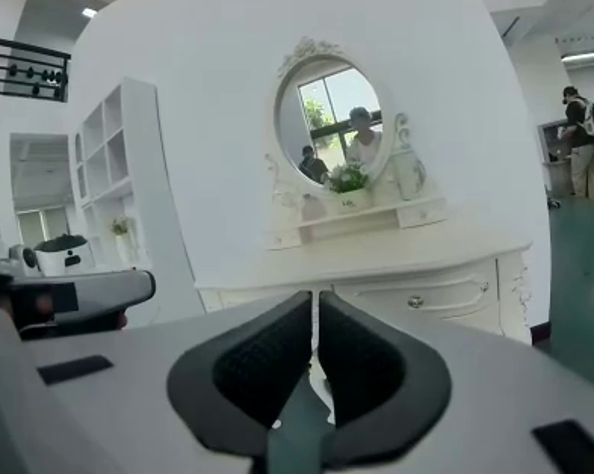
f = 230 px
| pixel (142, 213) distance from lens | 46.4 inches |
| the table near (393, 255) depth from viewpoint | 22.5 inches |
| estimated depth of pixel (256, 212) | 43.0 inches |
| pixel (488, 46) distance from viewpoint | 19.8 inches |
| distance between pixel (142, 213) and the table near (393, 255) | 50.5 inches |
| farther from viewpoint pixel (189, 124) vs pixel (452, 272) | pixel (189, 124) |
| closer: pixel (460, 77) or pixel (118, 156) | pixel (460, 77) |
